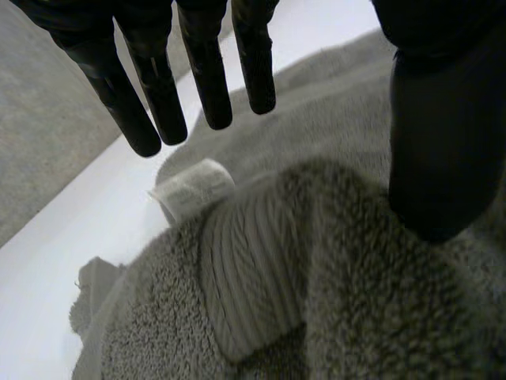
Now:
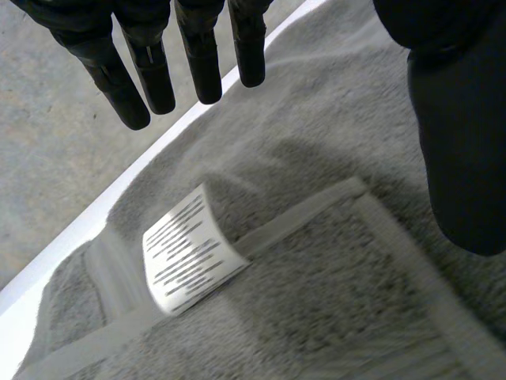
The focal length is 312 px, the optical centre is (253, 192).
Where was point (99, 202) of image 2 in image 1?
[2, 255]
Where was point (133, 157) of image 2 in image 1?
[41, 203]
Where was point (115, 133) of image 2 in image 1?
[19, 181]
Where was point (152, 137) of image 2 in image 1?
[62, 182]
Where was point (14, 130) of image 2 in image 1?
out of view
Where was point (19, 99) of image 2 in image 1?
out of view
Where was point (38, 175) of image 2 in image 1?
out of view
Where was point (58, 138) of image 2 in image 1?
out of view
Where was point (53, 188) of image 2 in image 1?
out of view
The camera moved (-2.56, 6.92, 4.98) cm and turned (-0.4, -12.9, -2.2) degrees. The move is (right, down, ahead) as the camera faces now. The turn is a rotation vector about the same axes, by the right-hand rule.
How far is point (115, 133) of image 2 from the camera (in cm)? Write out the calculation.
Match in image 1: (19, 181)
Lens distortion: small
Without the rotation = (19, 181) rotated by (0.4, 12.9, 2.2) degrees = (115, 174)
Disparity in y = 174 - 133 = 41 px
Pixels from centre = 174 - 192 = -18 px
Depth = (focal length × move down - pixels from centre × move ahead) / disparity = (312 × 6.92 - (-18) × 4.98) / 41 = (2159.04 - (-89.64)) / 41 = 2248.68 / 41 = 54.8 cm
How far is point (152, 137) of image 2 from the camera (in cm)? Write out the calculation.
Match in image 1: (62, 182)
Lens distortion: small
Without the rotation = (62, 182) rotated by (0.4, 12.9, 2.2) degrees = (149, 176)
Disparity in y = 176 - 137 = 39 px
Pixels from centre = 176 - 192 = -16 px
Depth = (focal length × move down - pixels from centre × move ahead) / disparity = (312 × 6.92 - (-16) × 4.98) / 39 = (2159.04 - (-79.68)) / 39 = 2238.72 / 39 = 57.4 cm
